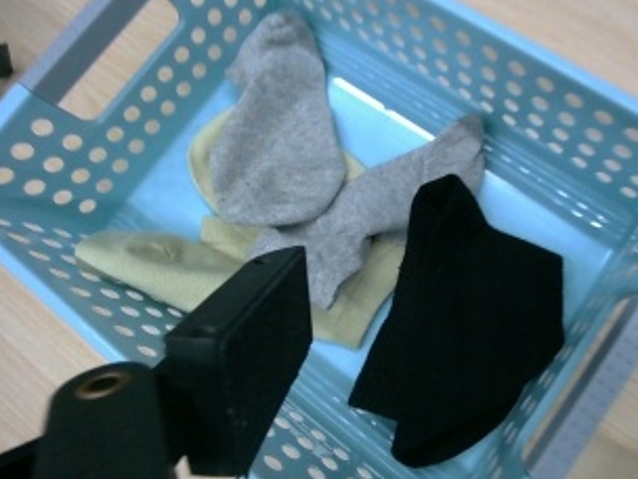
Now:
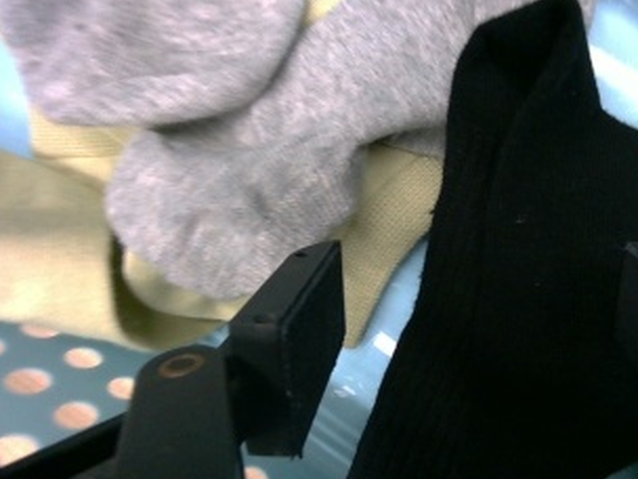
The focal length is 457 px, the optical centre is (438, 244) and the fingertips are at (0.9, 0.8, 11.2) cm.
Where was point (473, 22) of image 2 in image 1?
[422, 183]
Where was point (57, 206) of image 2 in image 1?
[215, 265]
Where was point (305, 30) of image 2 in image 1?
[344, 185]
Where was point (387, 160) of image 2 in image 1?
[380, 247]
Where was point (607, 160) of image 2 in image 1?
[485, 245]
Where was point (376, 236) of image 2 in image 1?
[373, 285]
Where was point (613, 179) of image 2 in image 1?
[488, 254]
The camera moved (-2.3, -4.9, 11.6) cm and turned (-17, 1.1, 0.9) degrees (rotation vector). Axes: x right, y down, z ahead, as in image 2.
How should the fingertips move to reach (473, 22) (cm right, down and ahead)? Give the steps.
Same point in image 1: (422, 183)
Lens distortion: small
Without the rotation = (422, 183) rotated by (17, -1.1, -0.9) degrees = (409, 35)
Disparity in x = 409 − 473 = -64 px
Pixels from centre = 409 − 438 = -29 px
Depth = (focal length × move right − pixels from centre × move ahead) ÷ disparity = (457 × (-2.3) − (-29) × 11.6) ÷ (-64) = (-1051.1 − (-336.4)) ÷ (-64) = -714.7 ÷ (-64) = 11.2 cm
Right of the camera = (x − centre x) × depth ÷ focal length = (473 − 438) × 11.2 ÷ 457 = 0.9 cm
Down from the camera = (y − centre y) × depth ÷ focal length = (22 − 244) × 11.2 ÷ 457 = -5.4 cm
Offset = (right, down, depth) − fingertips = (0.9, -5.4, 11.2) − (0.9, 0.8, 11.2) = (0.0, -6.2, 0.0) cm
Is that point where the fingertips would close? no
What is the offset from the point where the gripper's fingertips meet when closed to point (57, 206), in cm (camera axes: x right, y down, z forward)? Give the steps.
Same point in image 1: (215, 265)
Lens distortion: small
Without the rotation = (215, 265) rotated by (17, -1.1, -0.9) degrees = (196, 130)
Disparity in x = 196 − 57 = 139 px
Pixels from centre = 196 − 438 = -242 px
Depth = (focal length × move right − pixels from centre × move ahead) ÷ disparity = (457 × (-2.3) − (-242) × 11.6) ÷ 139 = (-1051.1 − (-2807.2)) ÷ 139 = 1756.1 ÷ 139 = 12.6 cm
Right of the camera = (x − centre x) × depth ÷ focal length = (57 − 438) × 12.6 ÷ 457 = -10.5 cm
Down from the camera = (y − centre y) × depth ÷ focal length = (206 − 244) × 12.6 ÷ 457 = -1.0 cm
Offset = (right, down, depth) − fingertips = (-10.5, -1.0, 12.6) − (0.9, 0.8, 11.2) = (-11.4, -1.8, 1.4) cm
Is that point where the fingertips would close? no
